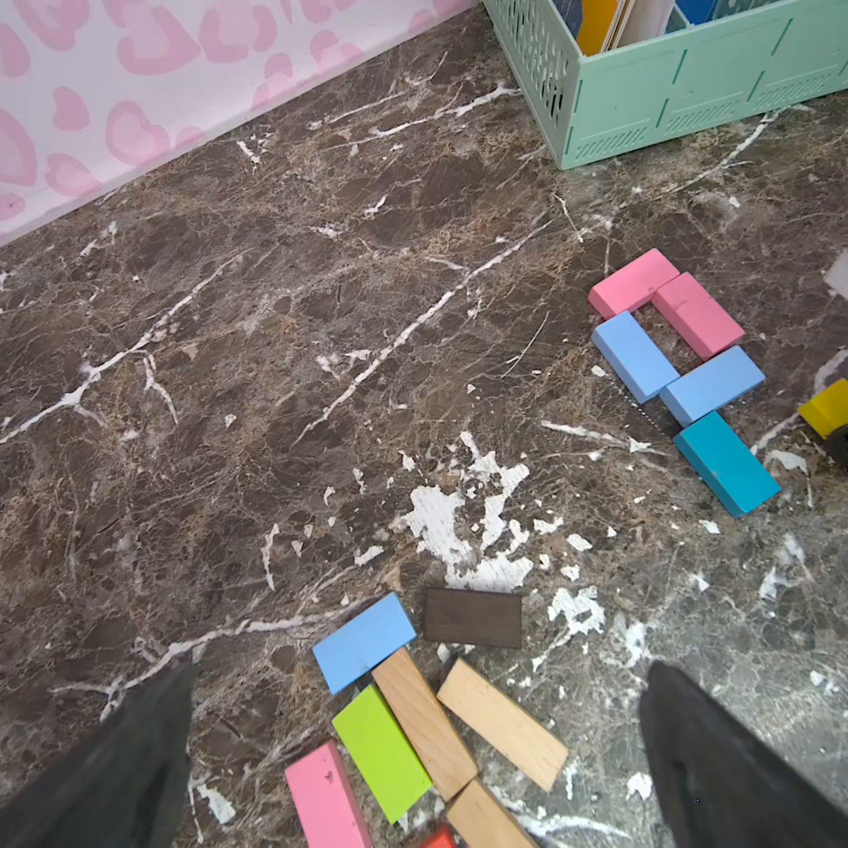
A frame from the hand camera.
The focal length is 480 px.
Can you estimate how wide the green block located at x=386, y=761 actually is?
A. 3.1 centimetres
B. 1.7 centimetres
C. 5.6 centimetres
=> A.
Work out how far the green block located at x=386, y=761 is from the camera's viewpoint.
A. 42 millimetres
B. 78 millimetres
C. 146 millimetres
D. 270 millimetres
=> D.
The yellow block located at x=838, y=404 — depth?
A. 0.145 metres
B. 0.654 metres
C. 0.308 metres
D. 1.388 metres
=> C.
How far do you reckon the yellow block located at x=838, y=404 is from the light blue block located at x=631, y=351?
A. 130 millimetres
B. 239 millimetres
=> A.
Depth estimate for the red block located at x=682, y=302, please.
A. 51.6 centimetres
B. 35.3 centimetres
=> B.
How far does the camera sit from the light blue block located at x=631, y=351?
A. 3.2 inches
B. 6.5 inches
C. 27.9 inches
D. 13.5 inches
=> D.
